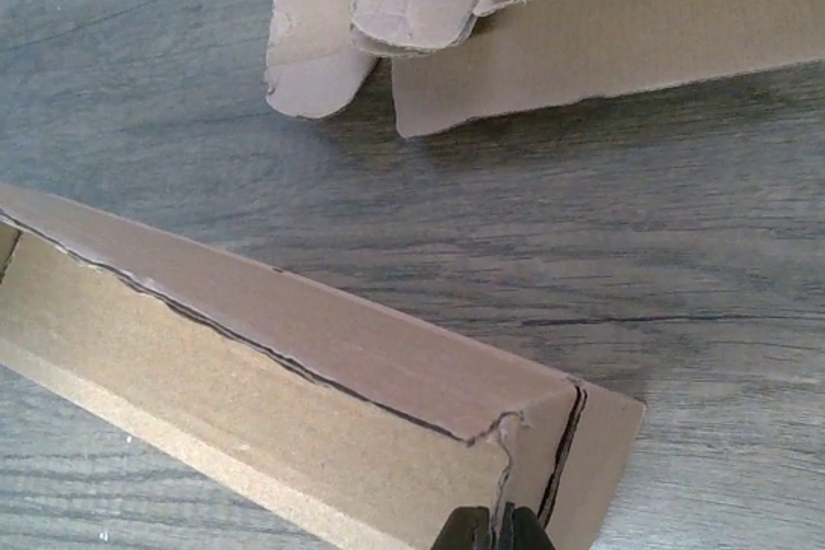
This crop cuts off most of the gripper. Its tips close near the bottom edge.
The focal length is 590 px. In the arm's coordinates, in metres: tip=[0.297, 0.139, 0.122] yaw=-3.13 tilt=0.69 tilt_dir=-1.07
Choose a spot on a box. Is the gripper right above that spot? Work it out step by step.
Box: pixel (351, 415)
Where the gripper would land: (571, 502)
Offset right in the picture ≈ -0.038 m
Offset up in the picture ≈ 0.020 m
Picture right, in the arm's axes = (cos(yaw), sin(yaw)) = (cos(-3.13), sin(-3.13)) = (-1.000, -0.012)
Picture up, in the arm's axes = (-sin(yaw), cos(yaw)) = (0.012, -1.000)
Move = offset right × picture right + offset up × picture up = -0.038 × (-1.000, -0.012) + 0.020 × (0.012, -1.000) = (0.038, -0.020) m
Target = tip + move = (0.297, 0.139) + (0.038, -0.020) = (0.335, 0.119) m
Distance to move = √(0.038² + (-0.020)²) = 0.043 m
Lined up (within 0.02 m)? 0.043 ≥ 0.02, so no
